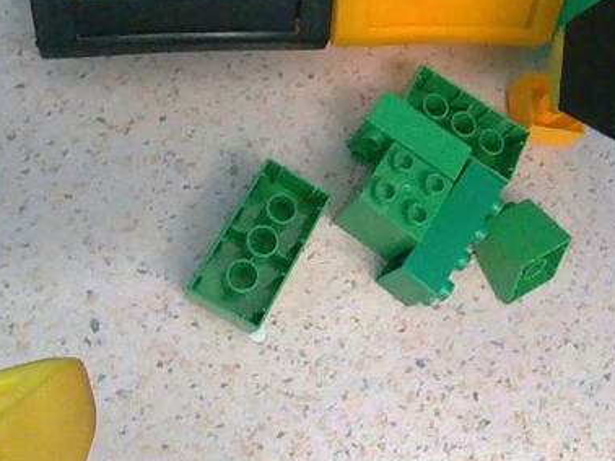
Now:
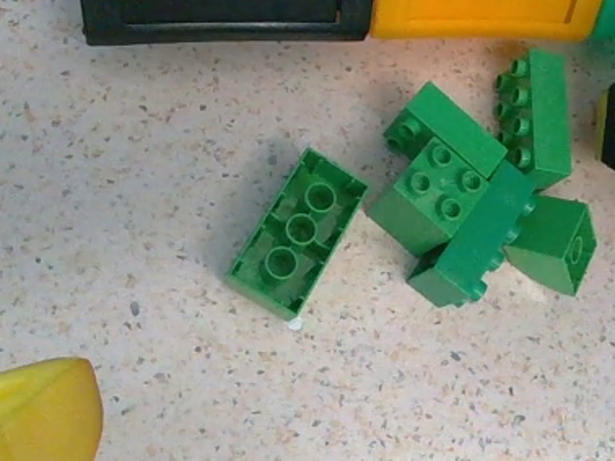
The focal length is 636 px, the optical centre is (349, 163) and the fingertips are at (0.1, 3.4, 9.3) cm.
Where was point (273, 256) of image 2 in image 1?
[234, 269]
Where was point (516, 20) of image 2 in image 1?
[478, 25]
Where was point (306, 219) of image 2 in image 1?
[268, 230]
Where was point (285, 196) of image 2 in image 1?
[246, 207]
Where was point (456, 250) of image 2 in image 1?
[423, 251]
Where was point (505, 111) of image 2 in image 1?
[467, 115]
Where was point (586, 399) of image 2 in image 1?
[550, 402]
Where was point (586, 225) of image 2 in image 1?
[550, 230]
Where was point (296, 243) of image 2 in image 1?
[258, 255]
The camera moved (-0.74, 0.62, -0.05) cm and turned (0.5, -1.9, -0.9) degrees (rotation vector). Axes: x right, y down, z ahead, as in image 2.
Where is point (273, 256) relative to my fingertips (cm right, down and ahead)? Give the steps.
In image 1: (234, 269)
Lens distortion: small
Corrected for the turn = (234, 269) rotated by (-0.5, 1.9, 0.9) degrees = (254, 272)
Parallax in x = 254 - 273 = -19 px
Pixels from centre = 254 - 349 = -95 px
Depth = (focal length * move right - pixels from centre * move ahead) / parallax = (636 * (-0.74) - (-95) * (-0.05)) / (-19) = (-470.64 - 4.75) / (-19) = -475.39 / (-19) = 25.0 cm
Right of the camera = (x - centre x) * depth / focal length = (273 - 349) * 25.0 / 636 = -3.0 cm
Down from the camera = (y - centre y) * depth / focal length = (256 - 163) * 25.0 / 636 = 3.7 cm
From the fingertips = (right, down, depth) - fingertips = (-3.0, 3.7, 25.0) - (0.1, 3.4, 9.3) = (-3.1, 0.3, 15.7) cm
Between the fingers? no
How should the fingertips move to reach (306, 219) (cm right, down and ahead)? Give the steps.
In image 1: (268, 230)
Lens distortion: small
Corrected for the turn = (268, 230) rotated by (-0.5, 1.9, 0.9) degrees = (288, 234)
Parallax in x = 288 - 306 = -18 px
Pixels from centre = 288 - 349 = -61 px
Depth = (focal length * move right - pixels from centre * move ahead) / parallax = (636 * (-0.74) - (-61) * (-0.05)) / (-18) = (-470.64 - 3.05) / (-18) = -473.69 / (-18) = 26.3 cm
Right of the camera = (x - centre x) * depth / focal length = (306 - 349) * 26.3 / 636 = -1.8 cm
Down from the camera = (y - centre y) * depth / focal length = (219 - 163) * 26.3 / 636 = 2.3 cm
From the fingertips = (right, down, depth) - fingertips = (-1.8, 2.3, 26.3) - (0.1, 3.4, 9.3) = (-1.9, -1.1, 17.0) cm
Between the fingers? no
